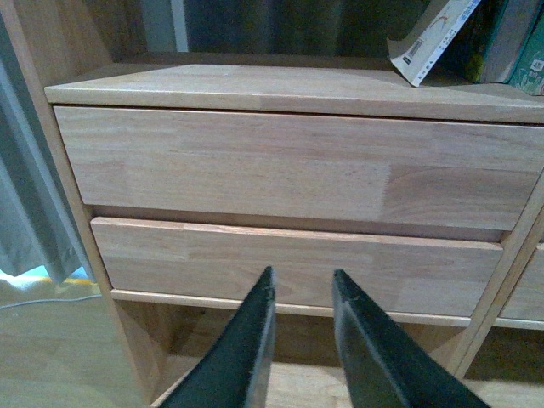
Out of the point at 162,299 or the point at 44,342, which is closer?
the point at 162,299

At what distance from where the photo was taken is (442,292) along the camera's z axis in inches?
18.77

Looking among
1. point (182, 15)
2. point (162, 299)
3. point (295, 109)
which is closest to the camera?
point (295, 109)

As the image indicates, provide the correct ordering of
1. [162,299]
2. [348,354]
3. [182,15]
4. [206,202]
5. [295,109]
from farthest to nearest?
[182,15] > [162,299] > [206,202] > [295,109] > [348,354]

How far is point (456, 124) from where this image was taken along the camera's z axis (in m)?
0.351

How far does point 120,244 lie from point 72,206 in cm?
8.2

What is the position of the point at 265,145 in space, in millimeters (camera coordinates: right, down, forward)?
(-7, -71, 386)

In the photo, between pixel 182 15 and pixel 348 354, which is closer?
pixel 348 354

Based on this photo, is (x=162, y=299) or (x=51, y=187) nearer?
(x=162, y=299)

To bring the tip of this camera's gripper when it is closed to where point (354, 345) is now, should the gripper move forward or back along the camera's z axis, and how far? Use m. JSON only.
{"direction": "back", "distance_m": 0.020}

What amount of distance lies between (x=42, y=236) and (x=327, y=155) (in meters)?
1.001

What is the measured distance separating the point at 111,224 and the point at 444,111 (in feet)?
1.436

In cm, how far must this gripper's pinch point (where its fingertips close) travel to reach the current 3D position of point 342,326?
1.9

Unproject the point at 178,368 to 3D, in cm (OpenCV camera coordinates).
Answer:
(-21.8, 37.6, 79.3)

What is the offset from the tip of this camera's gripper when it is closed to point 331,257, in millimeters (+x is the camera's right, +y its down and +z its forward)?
(72, 46, 359)

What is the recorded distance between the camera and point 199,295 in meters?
0.533

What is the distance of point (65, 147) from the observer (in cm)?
41.8

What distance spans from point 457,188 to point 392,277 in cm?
15.1

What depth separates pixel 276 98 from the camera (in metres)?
0.359

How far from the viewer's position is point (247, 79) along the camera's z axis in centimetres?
42.6

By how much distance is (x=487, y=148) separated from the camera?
36.1cm

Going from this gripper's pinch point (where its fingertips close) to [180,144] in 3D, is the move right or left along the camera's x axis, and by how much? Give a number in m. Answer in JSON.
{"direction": "left", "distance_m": 0.115}

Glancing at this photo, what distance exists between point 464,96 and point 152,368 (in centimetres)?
75.7

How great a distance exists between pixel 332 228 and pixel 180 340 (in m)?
0.597

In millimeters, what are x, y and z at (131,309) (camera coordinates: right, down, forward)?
(-258, 187, 622)

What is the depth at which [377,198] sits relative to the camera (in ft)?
1.336

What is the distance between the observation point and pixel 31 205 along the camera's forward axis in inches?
38.04
